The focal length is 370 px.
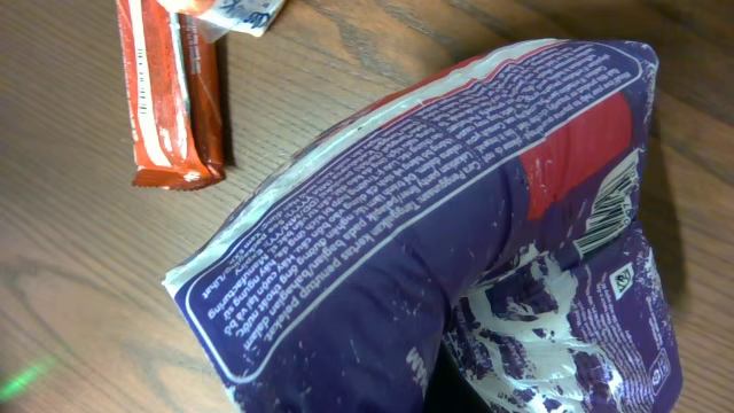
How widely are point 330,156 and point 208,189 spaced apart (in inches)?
5.36

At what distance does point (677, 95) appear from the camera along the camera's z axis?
4.97 inches

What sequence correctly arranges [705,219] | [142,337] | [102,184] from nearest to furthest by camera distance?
[705,219], [102,184], [142,337]

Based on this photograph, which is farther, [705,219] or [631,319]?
[705,219]

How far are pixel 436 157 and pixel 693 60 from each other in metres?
0.12

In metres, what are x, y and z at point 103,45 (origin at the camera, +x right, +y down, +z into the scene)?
(-0.129, -0.079, 0.183)

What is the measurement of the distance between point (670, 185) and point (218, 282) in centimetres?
15.5

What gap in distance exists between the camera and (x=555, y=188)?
0.07 m

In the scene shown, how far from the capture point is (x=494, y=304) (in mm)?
85

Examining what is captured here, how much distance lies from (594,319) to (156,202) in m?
0.20

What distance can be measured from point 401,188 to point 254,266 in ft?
0.09

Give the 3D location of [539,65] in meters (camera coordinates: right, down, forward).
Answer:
(0.039, -0.031, 0.082)

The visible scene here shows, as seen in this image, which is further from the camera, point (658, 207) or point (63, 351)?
point (63, 351)

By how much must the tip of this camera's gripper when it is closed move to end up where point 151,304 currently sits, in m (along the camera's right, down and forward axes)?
(-0.127, 0.025, 0.128)

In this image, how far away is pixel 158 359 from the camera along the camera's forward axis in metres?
0.23

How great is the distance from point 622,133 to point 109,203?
239mm

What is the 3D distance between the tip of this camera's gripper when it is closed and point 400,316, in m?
0.04

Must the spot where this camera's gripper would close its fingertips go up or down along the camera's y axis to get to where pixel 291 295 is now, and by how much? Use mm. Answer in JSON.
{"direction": "up", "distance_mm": 21}

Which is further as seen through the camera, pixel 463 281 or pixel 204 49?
pixel 204 49

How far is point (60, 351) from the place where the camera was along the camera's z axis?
26.0 centimetres

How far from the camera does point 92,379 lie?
0.849ft

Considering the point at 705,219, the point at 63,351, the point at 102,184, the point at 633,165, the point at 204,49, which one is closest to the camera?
the point at 633,165

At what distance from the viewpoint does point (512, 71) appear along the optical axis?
82 millimetres

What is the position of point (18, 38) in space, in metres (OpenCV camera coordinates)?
(-0.182, -0.088, 0.195)

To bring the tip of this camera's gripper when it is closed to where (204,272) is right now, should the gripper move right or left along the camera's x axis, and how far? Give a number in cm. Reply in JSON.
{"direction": "left", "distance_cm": 2.7}

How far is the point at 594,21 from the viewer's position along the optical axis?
12.7cm

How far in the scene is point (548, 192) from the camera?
73 mm
